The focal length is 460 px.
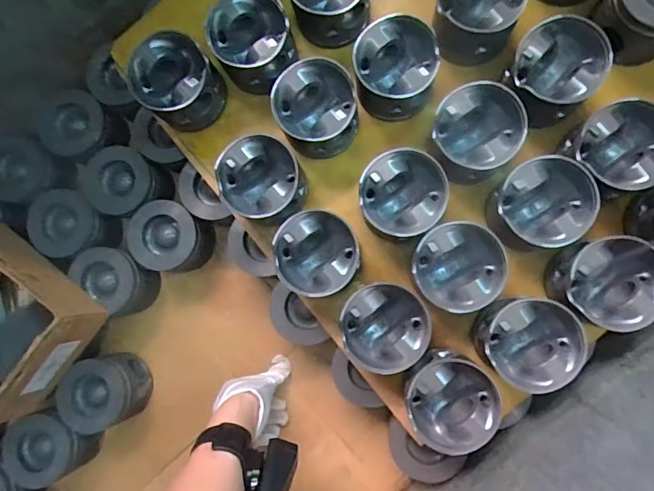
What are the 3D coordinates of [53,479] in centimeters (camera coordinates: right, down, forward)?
(-34.3, 29.4, 57.5)

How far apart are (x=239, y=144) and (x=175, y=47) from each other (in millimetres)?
147

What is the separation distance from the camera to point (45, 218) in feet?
2.037

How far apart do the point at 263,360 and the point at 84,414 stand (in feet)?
0.771

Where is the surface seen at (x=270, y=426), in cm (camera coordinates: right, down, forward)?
(-7.3, 23.4, 59.2)

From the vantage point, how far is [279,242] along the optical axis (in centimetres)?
48.1

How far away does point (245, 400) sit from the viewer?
498 mm

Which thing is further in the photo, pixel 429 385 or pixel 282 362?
pixel 282 362

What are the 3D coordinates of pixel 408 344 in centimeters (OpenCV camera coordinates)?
(8.1, 9.9, 45.5)

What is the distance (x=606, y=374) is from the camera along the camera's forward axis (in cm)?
46.4

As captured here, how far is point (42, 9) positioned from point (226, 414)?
501 mm

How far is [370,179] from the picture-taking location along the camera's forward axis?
47.2cm

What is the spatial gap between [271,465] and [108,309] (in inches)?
11.71

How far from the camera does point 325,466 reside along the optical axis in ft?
1.967

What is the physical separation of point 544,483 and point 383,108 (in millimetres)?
409

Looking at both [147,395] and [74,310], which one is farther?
[147,395]

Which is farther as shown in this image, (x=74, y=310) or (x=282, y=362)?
(x=282, y=362)

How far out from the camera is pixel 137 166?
1.968 ft

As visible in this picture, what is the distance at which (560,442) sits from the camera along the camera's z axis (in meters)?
0.419

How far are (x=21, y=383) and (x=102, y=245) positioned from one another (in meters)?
0.184

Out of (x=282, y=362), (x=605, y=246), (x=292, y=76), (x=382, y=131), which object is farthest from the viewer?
(x=282, y=362)

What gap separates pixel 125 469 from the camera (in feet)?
2.057

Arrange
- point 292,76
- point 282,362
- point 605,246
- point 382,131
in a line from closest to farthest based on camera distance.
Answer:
point 605,246, point 292,76, point 382,131, point 282,362
